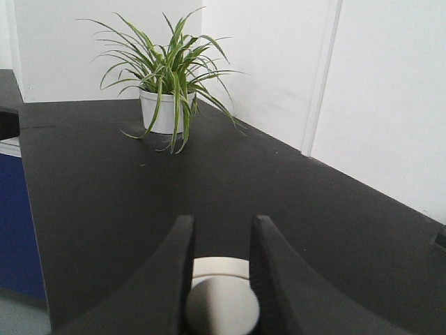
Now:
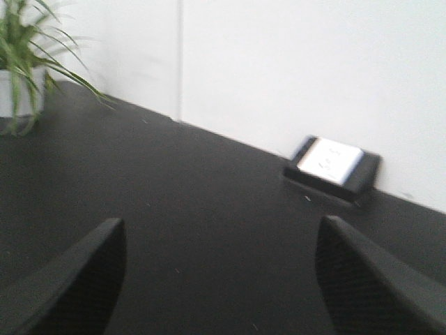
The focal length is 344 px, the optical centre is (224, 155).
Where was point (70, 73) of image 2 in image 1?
[211, 97]
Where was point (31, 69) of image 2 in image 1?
[186, 94]
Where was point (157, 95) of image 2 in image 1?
[288, 128]
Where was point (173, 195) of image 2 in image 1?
[321, 241]
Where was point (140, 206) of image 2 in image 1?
[292, 248]
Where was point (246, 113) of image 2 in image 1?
[388, 163]
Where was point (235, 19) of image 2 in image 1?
[395, 71]
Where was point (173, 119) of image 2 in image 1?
[303, 154]
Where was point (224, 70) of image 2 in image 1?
[371, 118]
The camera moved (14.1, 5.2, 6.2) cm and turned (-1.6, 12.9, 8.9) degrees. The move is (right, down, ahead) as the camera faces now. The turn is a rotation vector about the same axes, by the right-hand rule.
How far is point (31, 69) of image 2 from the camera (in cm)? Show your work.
Match in image 1: (186, 94)
Lens distortion: small
Without the rotation = (186, 94) rotated by (1.6, -12.9, -8.9) degrees = (93, 94)
Parallax in x = 93 - 31 = 62 px
Pixels from centre = 93 - 224 = -131 px
Depth = (focal length * move right - pixels from centre * move ahead) / parallax = (344 * 14.1 - (-131) * 6.2) / 62 = (4850.4 - (-812.2)) / 62 = 5662.6 / 62 = 91.3 cm
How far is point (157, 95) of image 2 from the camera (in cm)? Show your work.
Match in image 1: (288, 128)
Lens distortion: small
Without the rotation = (288, 128) rotated by (1.6, -12.9, -8.9) degrees = (205, 115)
Parallax in x = 205 - 157 = 48 px
Pixels from centre = 205 - 224 = -19 px
Depth = (focal length * move right - pixels from centre * move ahead) / parallax = (344 * 14.1 - (-19) * 6.2) / 48 = (4850.4 - (-117.8)) / 48 = 4968.2 / 48 = 103.5 cm
